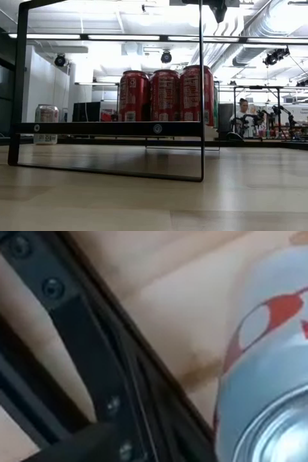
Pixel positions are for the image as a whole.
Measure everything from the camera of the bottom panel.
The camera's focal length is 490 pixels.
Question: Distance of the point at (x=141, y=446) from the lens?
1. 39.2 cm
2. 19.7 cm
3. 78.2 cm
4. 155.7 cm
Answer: 2

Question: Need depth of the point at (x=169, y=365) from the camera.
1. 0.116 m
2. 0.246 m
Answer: 2

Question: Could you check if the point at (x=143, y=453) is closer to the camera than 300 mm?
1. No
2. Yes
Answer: 2

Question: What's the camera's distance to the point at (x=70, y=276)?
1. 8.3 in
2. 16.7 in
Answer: 1

